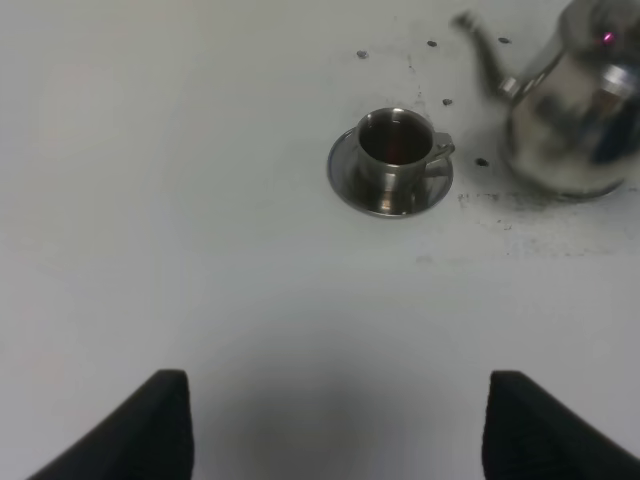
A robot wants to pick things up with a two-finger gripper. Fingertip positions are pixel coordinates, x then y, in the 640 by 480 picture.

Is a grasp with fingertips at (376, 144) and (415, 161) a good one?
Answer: No

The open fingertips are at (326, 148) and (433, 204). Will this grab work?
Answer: Yes

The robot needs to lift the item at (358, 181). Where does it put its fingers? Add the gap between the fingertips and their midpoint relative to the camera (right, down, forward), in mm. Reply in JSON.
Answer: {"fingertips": [[341, 132], [452, 173]], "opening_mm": 89, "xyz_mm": [52, -67, 448]}

